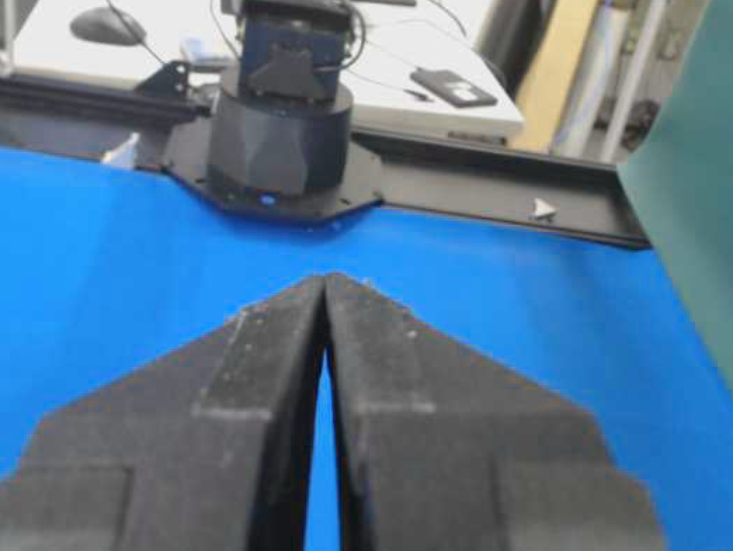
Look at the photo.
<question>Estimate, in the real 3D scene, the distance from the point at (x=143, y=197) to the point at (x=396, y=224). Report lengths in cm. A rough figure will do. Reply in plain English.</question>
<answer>approx 22 centimeters</answer>
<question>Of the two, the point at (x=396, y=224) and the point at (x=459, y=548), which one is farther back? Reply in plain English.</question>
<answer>The point at (x=396, y=224) is deeper.</answer>
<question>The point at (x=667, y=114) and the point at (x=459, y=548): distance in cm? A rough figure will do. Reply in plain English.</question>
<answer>Roughly 78 centimeters.</answer>
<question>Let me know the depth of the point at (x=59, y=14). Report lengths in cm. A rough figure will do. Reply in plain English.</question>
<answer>It's about 116 centimeters away.</answer>
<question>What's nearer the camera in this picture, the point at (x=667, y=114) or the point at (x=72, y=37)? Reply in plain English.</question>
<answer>It's the point at (x=667, y=114).</answer>
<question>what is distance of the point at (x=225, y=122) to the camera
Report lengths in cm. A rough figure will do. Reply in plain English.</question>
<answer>It's 76 centimeters away.</answer>
